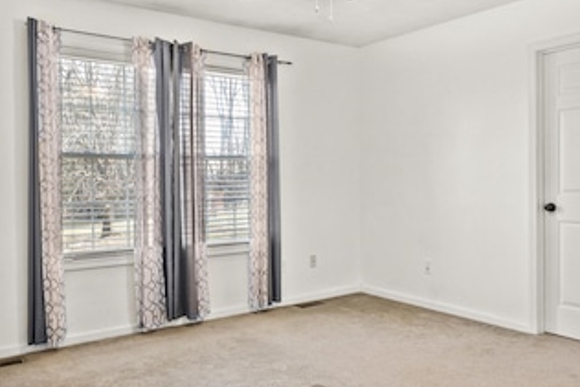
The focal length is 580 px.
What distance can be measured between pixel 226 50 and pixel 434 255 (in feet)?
8.41

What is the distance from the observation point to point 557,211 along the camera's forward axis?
172 inches

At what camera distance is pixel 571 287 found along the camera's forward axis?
429 cm

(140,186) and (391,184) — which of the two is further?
(391,184)

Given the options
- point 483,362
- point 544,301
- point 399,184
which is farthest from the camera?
point 399,184

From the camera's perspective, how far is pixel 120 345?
13.7 feet

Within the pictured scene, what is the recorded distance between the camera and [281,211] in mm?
5400

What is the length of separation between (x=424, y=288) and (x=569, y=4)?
260 centimetres

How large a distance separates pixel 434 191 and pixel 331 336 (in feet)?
5.47

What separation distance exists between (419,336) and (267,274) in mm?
1464

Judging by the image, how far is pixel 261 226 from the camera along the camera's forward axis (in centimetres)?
513

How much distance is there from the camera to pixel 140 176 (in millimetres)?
4453

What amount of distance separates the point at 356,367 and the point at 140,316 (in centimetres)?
178

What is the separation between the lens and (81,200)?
4261mm

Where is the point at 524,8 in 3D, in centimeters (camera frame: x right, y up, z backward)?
(177, 140, -441)

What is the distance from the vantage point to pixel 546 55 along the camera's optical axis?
4366mm

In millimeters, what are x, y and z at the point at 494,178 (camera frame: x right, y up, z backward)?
(1639, 118, -4689)

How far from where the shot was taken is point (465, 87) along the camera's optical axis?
4892 millimetres

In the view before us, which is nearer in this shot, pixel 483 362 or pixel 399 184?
pixel 483 362

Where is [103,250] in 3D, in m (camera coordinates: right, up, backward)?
(-1.39, -0.43, -4.37)

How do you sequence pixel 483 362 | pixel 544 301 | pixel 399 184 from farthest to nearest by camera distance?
pixel 399 184 → pixel 544 301 → pixel 483 362

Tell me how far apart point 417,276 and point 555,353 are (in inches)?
62.4

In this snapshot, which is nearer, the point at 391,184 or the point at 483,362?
the point at 483,362
